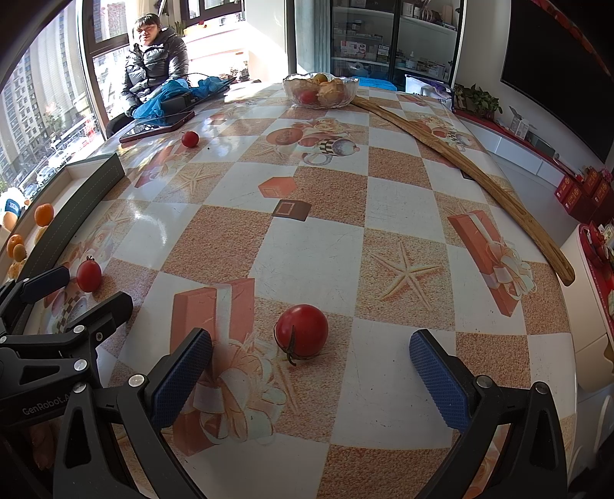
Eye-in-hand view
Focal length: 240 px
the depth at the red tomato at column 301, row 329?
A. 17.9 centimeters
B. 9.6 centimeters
B
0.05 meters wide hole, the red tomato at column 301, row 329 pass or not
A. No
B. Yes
B
